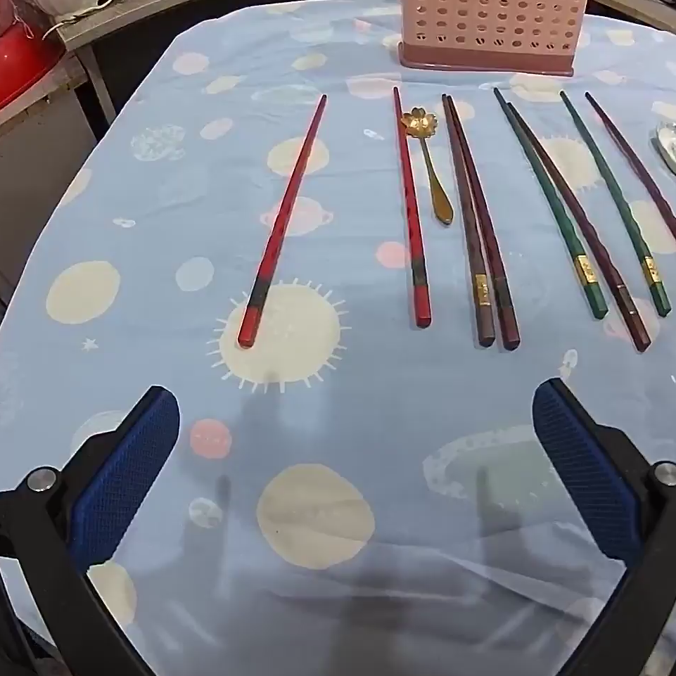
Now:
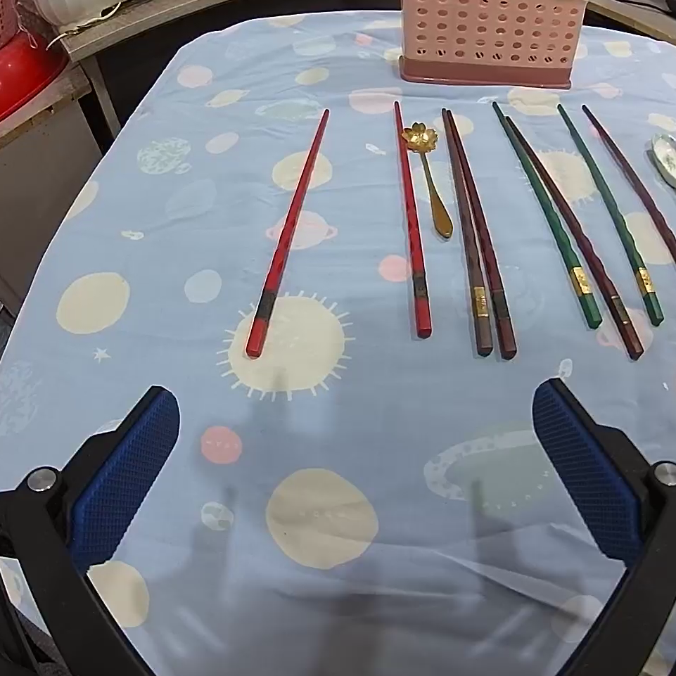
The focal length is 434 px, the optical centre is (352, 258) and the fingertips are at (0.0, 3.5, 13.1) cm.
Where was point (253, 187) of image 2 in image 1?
[248, 172]
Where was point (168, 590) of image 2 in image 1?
[158, 587]
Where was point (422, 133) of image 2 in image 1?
[421, 118]
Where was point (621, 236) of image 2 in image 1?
[626, 224]
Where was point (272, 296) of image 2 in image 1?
[266, 284]
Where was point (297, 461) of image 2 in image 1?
[290, 456]
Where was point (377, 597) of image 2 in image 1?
[372, 599]
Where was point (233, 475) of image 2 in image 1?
[223, 470]
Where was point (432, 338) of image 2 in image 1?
[431, 327]
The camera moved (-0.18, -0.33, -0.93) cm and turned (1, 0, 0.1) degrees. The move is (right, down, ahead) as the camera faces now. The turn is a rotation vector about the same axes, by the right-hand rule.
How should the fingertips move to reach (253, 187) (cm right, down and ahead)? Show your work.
Same point in image 1: (248, 172)
Lens distortion: small
With the camera's turn undone = (248, 172) rotated by (-1, 0, -0.1) degrees = (248, 180)
Shift in y = 180 - 187 = -7 px, too small to triangulate
Depth by eye ~ 31.5 cm
Right of the camera ~ -7.4 cm
Down from the camera ~ -5.3 cm
Offset = (right, down, depth) - fingertips = (-7.4, -5.3, 31.5) - (0.0, 3.5, 13.1) = (-7.4, -8.8, 18.4) cm
Between the fingers? no
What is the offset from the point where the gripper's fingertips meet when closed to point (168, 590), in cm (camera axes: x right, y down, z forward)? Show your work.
Same point in image 1: (158, 587)
Lens distortion: too large to triangulate
Depth by eye ~ 13.6 cm
Right of the camera ~ -8.1 cm
Down from the camera ~ 14.6 cm
Offset = (right, down, depth) - fingertips = (-8.1, 14.6, 13.6) - (0.0, 3.5, 13.1) = (-8.1, 11.1, 0.5) cm
Between the fingers? no
